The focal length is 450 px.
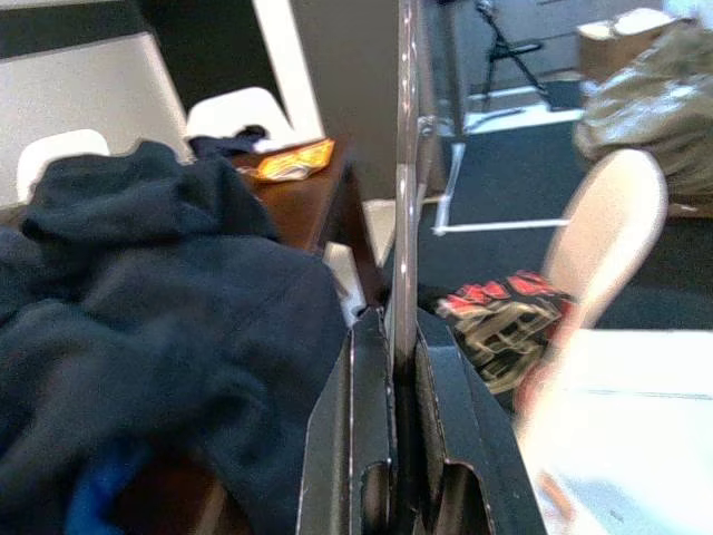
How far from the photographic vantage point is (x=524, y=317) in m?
0.420

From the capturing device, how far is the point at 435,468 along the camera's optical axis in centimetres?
6.7

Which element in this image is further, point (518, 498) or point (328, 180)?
point (328, 180)

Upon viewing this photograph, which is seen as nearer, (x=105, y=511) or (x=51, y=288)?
(x=105, y=511)

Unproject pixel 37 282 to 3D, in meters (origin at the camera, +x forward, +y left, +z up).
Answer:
(0.325, 0.231, -0.013)

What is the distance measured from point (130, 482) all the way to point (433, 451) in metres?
0.256

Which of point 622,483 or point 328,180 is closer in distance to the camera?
point 328,180

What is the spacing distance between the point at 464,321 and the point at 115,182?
0.334m

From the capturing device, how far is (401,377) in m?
0.083

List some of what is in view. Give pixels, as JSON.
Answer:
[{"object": "thin metal rod", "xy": [403, 167]}]

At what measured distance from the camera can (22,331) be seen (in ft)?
0.836

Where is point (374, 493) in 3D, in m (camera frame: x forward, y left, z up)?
(0.063, -0.003, -0.032)

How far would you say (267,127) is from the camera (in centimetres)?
128.4

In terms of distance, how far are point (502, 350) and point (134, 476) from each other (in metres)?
0.305

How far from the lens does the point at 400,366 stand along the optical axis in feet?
0.274

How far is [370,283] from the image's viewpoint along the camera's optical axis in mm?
881

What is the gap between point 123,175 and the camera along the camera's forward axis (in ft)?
1.227

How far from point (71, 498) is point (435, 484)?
0.246m
